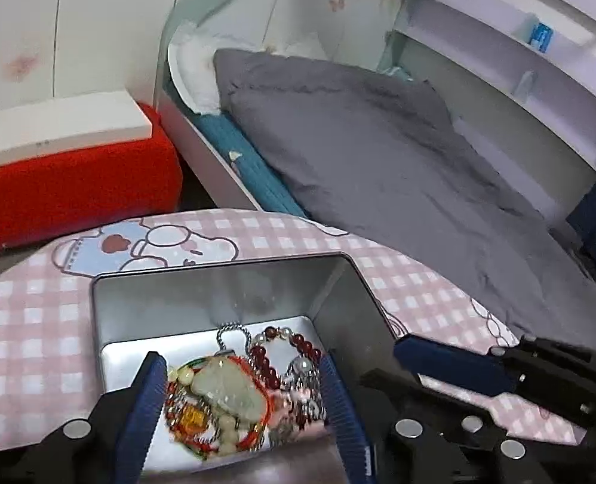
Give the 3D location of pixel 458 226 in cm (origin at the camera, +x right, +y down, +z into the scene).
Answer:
(39.9, -4.2, 85.3)

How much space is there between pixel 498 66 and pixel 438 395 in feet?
5.397

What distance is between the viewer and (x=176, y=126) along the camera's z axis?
43.79 inches

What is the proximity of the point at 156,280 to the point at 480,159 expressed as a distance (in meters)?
1.444

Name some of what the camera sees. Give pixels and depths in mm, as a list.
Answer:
- pale jade pendant [226,389]: 180 mm
- metal tin [216,286]: 187 mm
- pink checked tablecloth [1,327]: 165 mm
- grey-covered bed [390,153]: 1009 mm

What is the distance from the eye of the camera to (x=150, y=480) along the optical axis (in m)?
0.144

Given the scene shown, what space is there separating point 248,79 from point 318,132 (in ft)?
0.940

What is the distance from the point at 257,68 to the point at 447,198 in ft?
2.217

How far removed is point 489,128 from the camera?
1438mm

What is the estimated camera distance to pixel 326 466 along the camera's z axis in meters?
0.182

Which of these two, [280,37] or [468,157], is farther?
[280,37]

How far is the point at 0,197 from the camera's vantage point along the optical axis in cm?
73.6

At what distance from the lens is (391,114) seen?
4.053 ft

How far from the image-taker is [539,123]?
48.34 inches

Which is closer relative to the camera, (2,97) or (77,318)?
(77,318)

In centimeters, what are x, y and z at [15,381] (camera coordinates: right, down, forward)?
(-15.3, 7.6, 14.9)

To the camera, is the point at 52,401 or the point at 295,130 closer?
the point at 52,401

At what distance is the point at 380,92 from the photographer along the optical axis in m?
1.296
